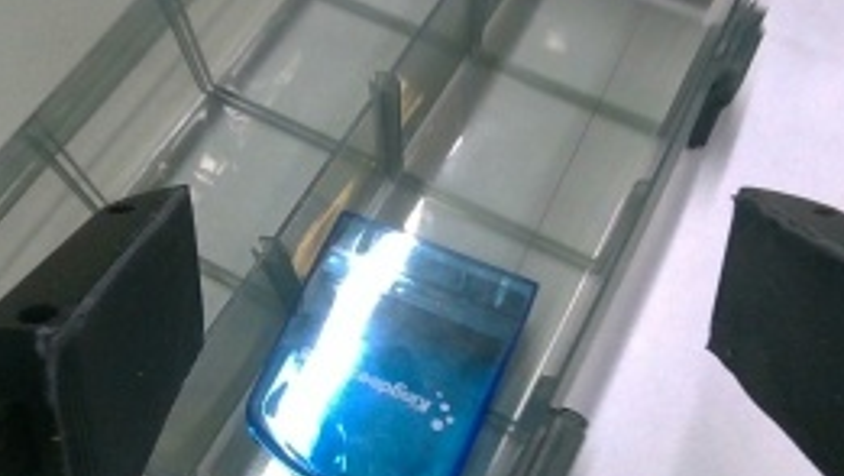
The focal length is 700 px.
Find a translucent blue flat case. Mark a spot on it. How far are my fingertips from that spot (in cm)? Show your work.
Where the fingertips would meet: pixel (445, 261), depth ≈ 10.8 cm
Translucent blue flat case: pixel (392, 374), depth ≈ 15.8 cm
Ahead = object depth - fingertip depth = 15.8 - 10.8 = 5.0 cm
Right of the fingertips ≈ -1.0 cm
Down from the fingertips ≈ 2.3 cm
Straight-line distance = √(ahead² + right² + down²) = √(5.0² + (-1.0)² + 2.3²) = 5.6 cm
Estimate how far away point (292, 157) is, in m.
0.199
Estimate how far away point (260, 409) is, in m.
0.155
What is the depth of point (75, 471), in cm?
7.5
